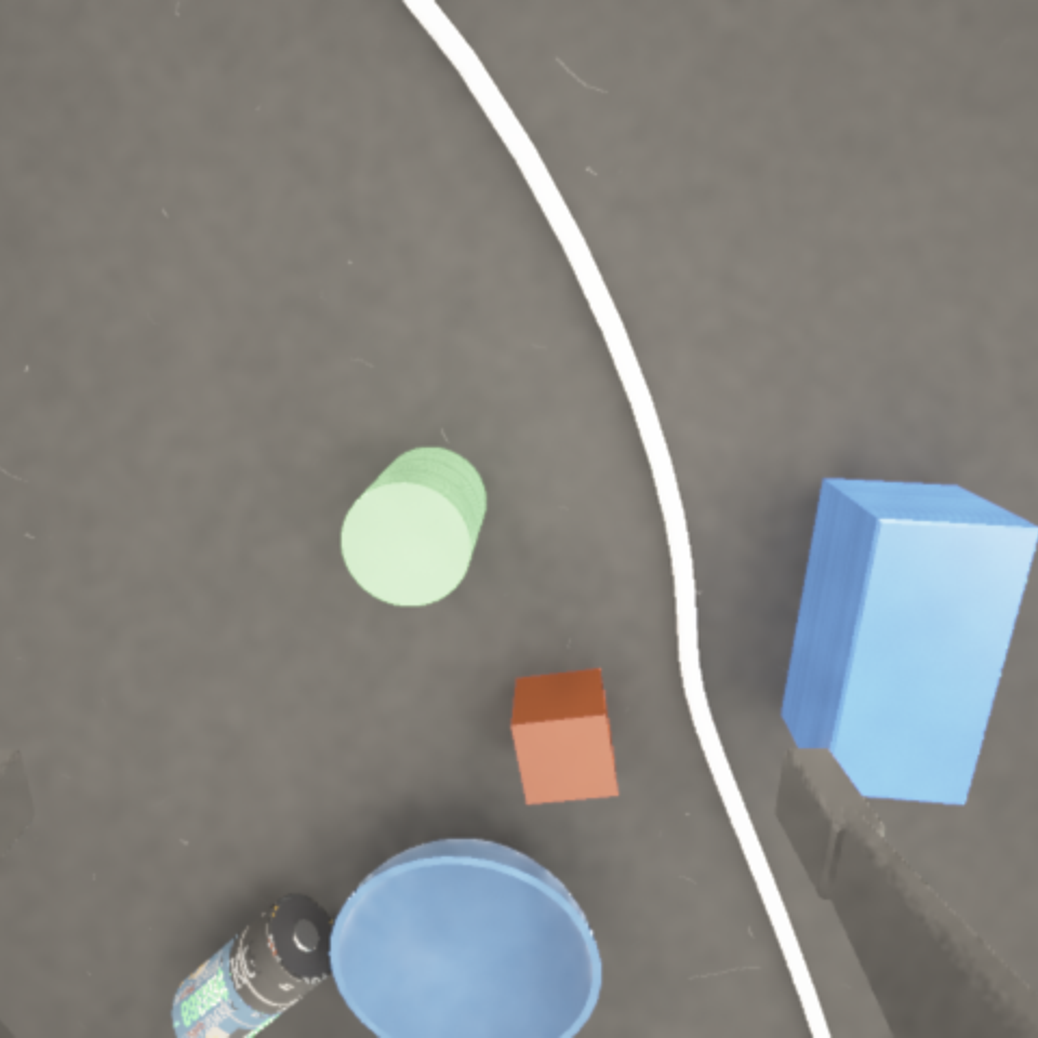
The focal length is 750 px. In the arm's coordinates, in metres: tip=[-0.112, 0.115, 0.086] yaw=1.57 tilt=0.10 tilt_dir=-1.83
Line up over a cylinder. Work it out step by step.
Cylinder: at (416, 528)
Going straight down, the gripper lands at: (491, 501)
Offset right in the picture ≈ -0.017 m
Offset up in the picture ≈ 0.005 m (measured parallel to the ground, though from here the point appears below the landing spot)
Picture right, in the arm's axes = (cos(yaw), sin(yaw)) = (cos(1.57), sin(1.57)) = (0.001, 1.000)
Picture up, in the arm's axes = (-sin(yaw), cos(yaw)) = (-1.000, 0.001)
Move = offset right × picture right + offset up × picture up = -0.017 × (0.001, 1.000) + 0.005 × (-1.000, 0.001) = (-0.005, -0.017) m
Goal = tip + move = (-0.112, 0.115) + (-0.005, -0.017) = (-0.117, 0.098) m
Length of the move = √((-0.005)² + (-0.017)²) = 0.018 m
Lined up before moving (within 0.02 m)? 0.018 < 0.02, so yes
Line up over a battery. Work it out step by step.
Battery: at (258, 972)
Going straight down, the gripper lands at: (491, 501)
Offset right in the picture ≈ -0.082 m
Offset up in the picture ≈ -0.171 m
Picture right, in the arm's axes = (cos(yaw), sin(yaw)) = (cos(1.57), sin(1.57)) = (0.001, 1.000)
Picture up, in the arm's axes = (-sin(yaw), cos(yaw)) = (-1.000, 0.001)
Move = offset right × picture right + offset up × picture up = -0.082 × (0.001, 1.000) + (-0.171) × (-1.000, 0.001) = (0.171, -0.082) m
Goal = tip + move = (-0.112, 0.115) + (0.171, -0.082) = (0.059, 0.033) m
Length of the move = √(0.171² + (-0.082)²) = 0.190 m
Lined up before moving (within 0.02 m)? 0.190 ≥ 0.02, so no
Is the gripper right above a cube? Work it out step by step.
Cube: at (563, 736)
Going straight down, the gripper lands at: (491, 501)
Offset right in the picture ≈ 0.025 m
Offset up in the picture ≈ -0.067 m
Picture right, in the arm's axes = (cos(yaw), sin(yaw)) = (cos(1.57), sin(1.57)) = (0.001, 1.000)
Picture up, in the arm's axes = (-sin(yaw), cos(yaw)) = (-1.000, 0.001)
Move = offset right × picture right + offset up × picture up = 0.025 × (0.001, 1.000) + (-0.067) × (-1.000, 0.001) = (0.067, 0.025) m
Goal = tip + move = (-0.112, 0.115) + (0.067, 0.025) = (-0.045, 0.140) m
Length of the move = √(0.067² + 0.025²) = 0.072 m
Lined up (within 0.02 m)? 0.072 ≥ 0.02, so no
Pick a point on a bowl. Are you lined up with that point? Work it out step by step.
Bowl: at (466, 948)
Going straight down, the gripper lands at: (491, 501)
Offset right in the picture ≈ -0.009 m
Offset up in the picture ≈ -0.182 m
Picture right, in the arm's axes = (cos(yaw), sin(yaw)) = (cos(1.57), sin(1.57)) = (0.001, 1.000)
Picture up, in the arm's axes = (-sin(yaw), cos(yaw)) = (-1.000, 0.001)
Move = offset right × picture right + offset up × picture up = -0.009 × (0.001, 1.000) + (-0.182) × (-1.000, 0.001) = (0.182, -0.009) m
Goal = tip + move = (-0.112, 0.115) + (0.182, -0.009) = (0.070, 0.106) m
Length of the move = √(0.182² + (-0.009)²) = 0.182 m
Lined up (within 0.02 m)? 0.182 ≥ 0.02, so no
